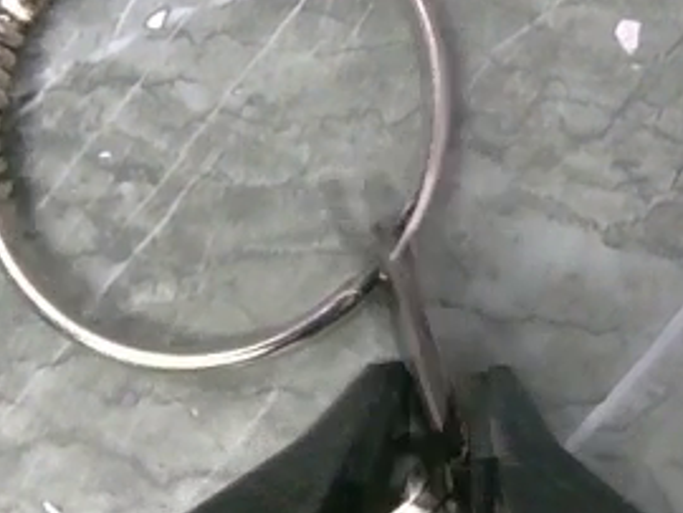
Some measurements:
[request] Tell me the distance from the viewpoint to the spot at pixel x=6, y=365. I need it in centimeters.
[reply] Around 17.9 centimeters.
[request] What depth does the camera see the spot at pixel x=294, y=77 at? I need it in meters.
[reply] Around 0.165 meters.
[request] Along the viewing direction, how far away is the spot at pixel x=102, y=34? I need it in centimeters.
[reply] Around 17.7 centimeters.
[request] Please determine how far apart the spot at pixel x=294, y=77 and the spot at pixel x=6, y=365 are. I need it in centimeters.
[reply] Around 7.0 centimeters.
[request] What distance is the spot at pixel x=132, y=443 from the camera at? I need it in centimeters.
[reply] Around 17.0 centimeters.
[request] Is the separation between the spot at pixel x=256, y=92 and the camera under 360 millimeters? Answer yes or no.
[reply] Yes.
